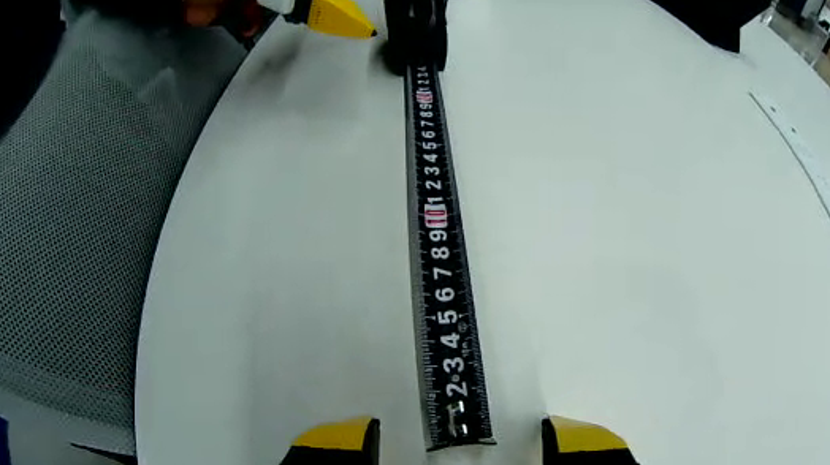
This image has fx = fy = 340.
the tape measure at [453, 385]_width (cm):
2.4
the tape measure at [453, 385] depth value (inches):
4.9
